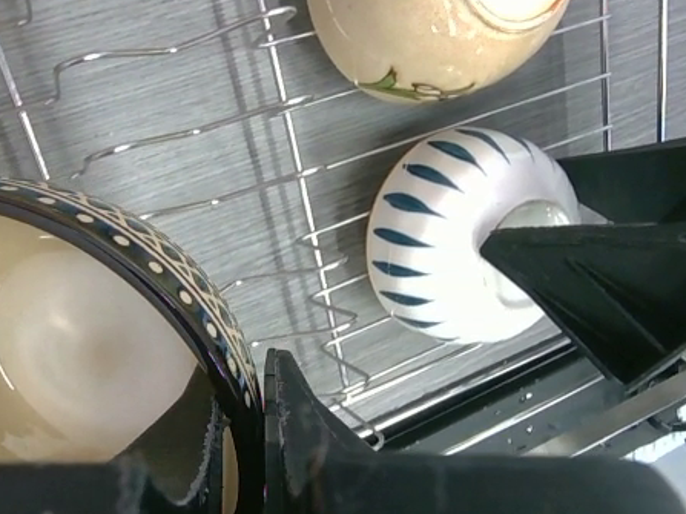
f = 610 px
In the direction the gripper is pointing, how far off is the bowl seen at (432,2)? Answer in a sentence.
Projected onto the approach axis, the distance from the fingertips to the bowl seen at (432,2) comes to 13.8 cm.
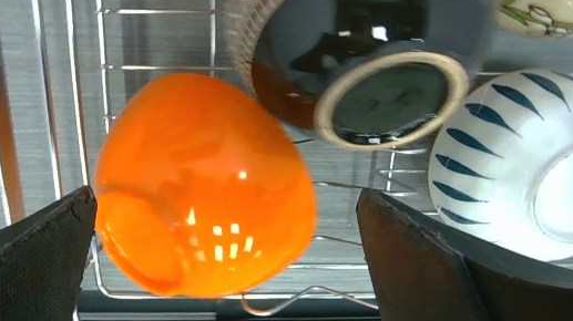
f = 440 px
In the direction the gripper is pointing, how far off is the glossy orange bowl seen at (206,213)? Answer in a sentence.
Projected onto the approach axis, the distance from the fingertips to the glossy orange bowl seen at (206,213) comes to 0.8 cm.
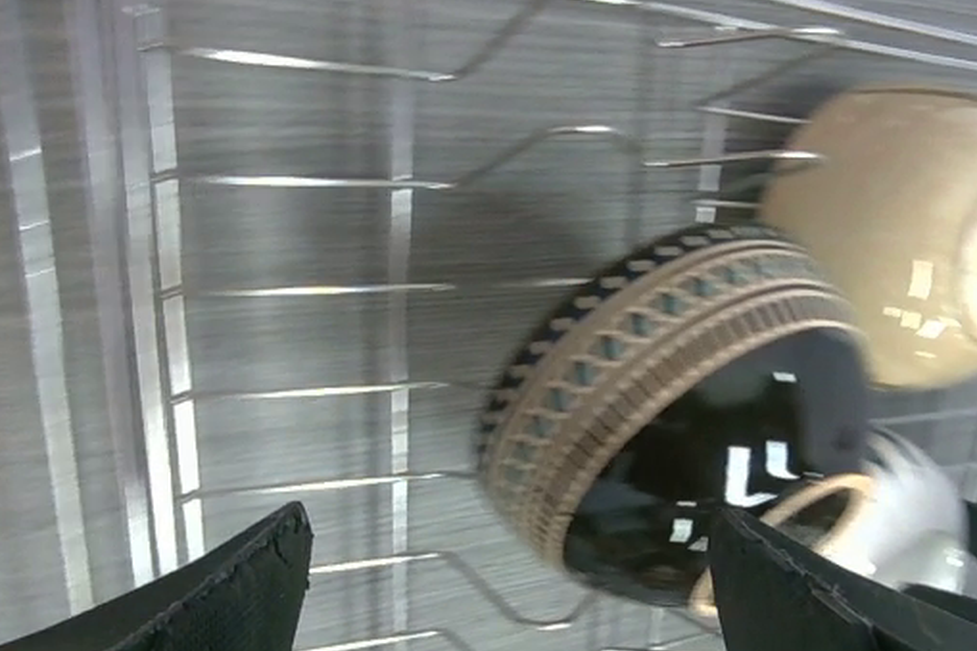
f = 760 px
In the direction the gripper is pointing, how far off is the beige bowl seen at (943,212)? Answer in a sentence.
Projected onto the approach axis, the distance from the fingertips to the beige bowl seen at (943,212) comes to 10.9 cm.
